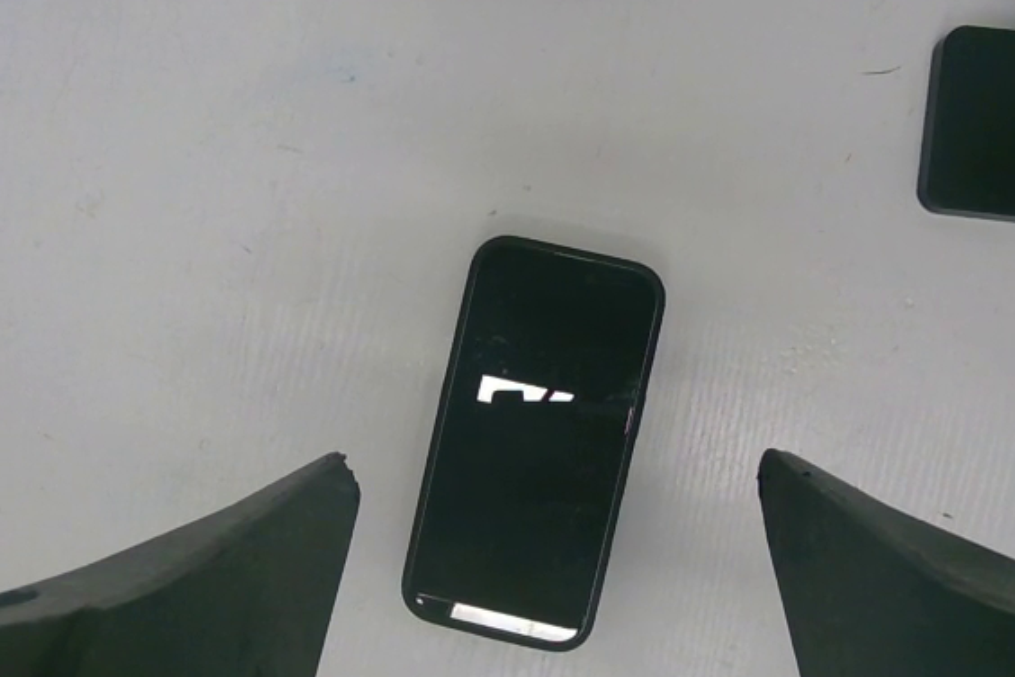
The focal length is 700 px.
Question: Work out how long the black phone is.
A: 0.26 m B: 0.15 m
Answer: B

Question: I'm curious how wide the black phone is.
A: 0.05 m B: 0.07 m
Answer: B

